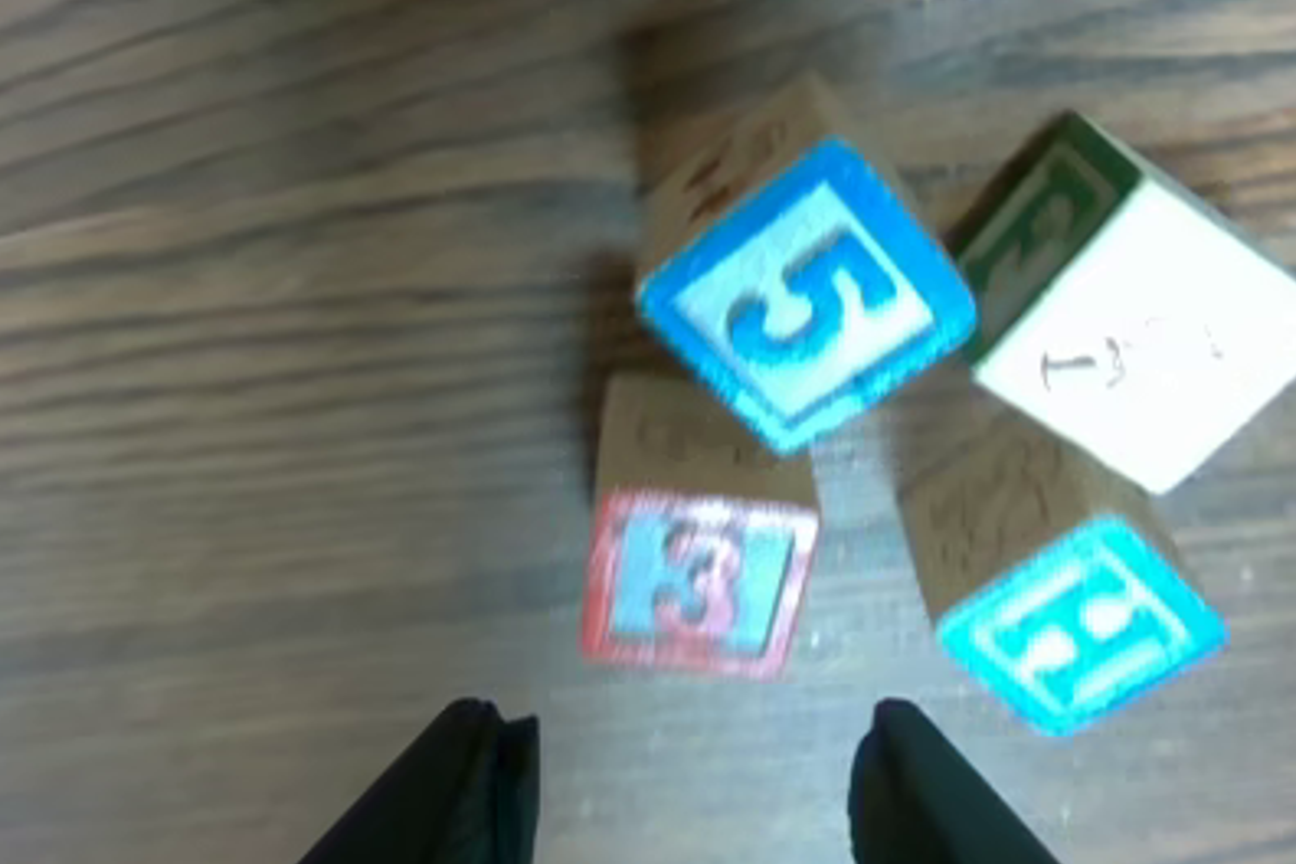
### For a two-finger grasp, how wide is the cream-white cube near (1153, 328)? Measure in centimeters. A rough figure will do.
I'd put it at 4cm.

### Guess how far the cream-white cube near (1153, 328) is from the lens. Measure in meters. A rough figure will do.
0.12m.

